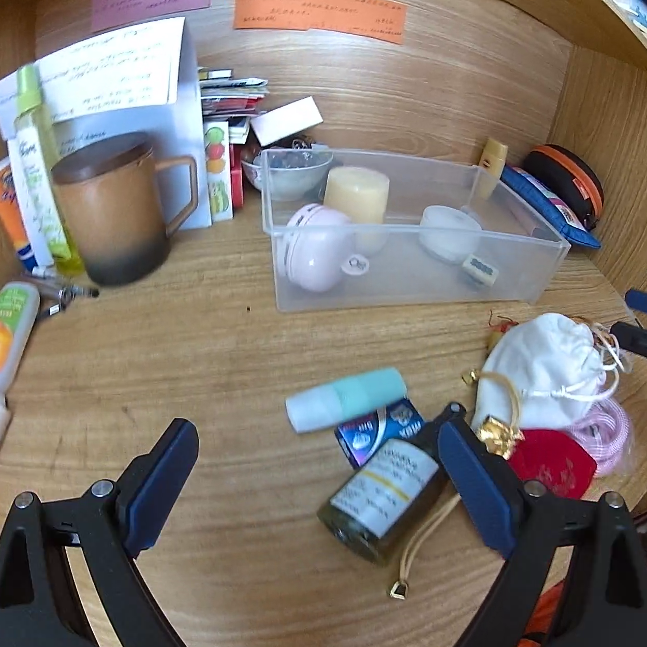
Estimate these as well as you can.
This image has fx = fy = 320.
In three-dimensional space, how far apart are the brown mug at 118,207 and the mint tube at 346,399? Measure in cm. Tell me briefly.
Just about 20.9 centimeters.
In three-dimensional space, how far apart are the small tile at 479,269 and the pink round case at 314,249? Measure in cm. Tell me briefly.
Just about 13.4 centimeters.
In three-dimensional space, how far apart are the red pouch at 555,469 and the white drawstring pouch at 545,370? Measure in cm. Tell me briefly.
Just about 5.7 centimeters.
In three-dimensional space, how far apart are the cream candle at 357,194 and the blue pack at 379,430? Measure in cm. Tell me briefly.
Just about 17.7 centimeters.
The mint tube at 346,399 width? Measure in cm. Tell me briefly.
Probably around 2.5 centimeters.
